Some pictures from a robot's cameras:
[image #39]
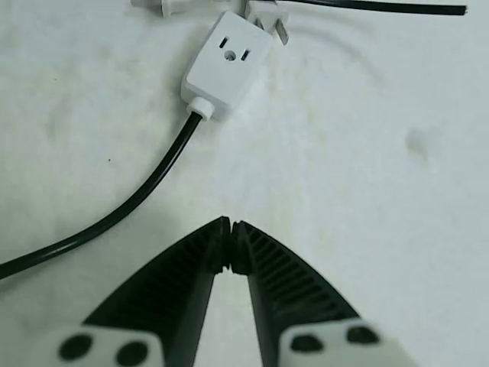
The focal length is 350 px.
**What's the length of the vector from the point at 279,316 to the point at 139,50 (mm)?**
Approximately 145 mm.

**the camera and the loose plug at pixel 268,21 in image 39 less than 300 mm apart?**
yep

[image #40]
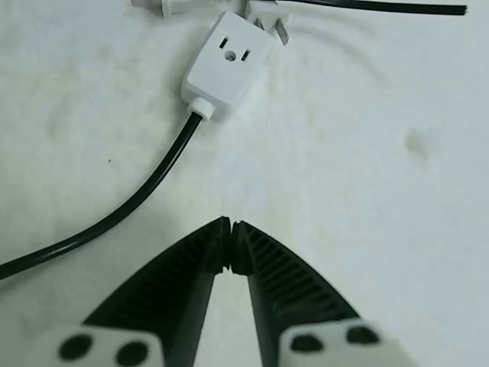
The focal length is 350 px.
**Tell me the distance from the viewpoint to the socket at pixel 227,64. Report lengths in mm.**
Close to 161 mm.

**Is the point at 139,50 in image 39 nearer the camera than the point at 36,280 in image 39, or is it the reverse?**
The point at 36,280 in image 39 sits closer.

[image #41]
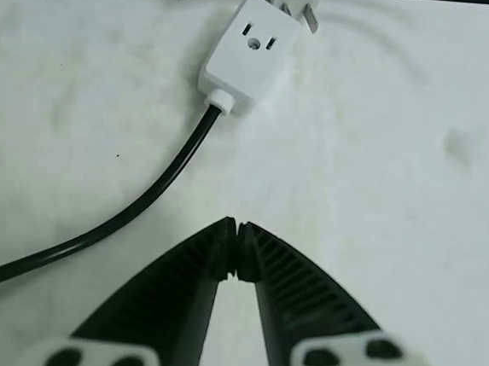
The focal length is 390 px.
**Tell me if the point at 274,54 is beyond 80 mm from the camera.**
yep

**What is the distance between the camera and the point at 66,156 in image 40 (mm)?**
It's roughly 152 mm from the lens.

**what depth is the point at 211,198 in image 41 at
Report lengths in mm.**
163 mm from the camera.

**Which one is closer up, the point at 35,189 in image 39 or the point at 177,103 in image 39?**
The point at 35,189 in image 39 is in front.

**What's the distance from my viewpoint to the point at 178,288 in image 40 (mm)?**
Depth: 94 mm.

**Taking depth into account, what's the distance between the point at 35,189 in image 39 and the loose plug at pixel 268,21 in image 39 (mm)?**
Roughly 139 mm in a straight line.

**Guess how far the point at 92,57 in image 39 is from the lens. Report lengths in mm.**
I'd say 166 mm.

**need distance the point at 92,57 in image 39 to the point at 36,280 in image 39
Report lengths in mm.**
I get 103 mm.

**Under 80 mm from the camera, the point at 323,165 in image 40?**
nope

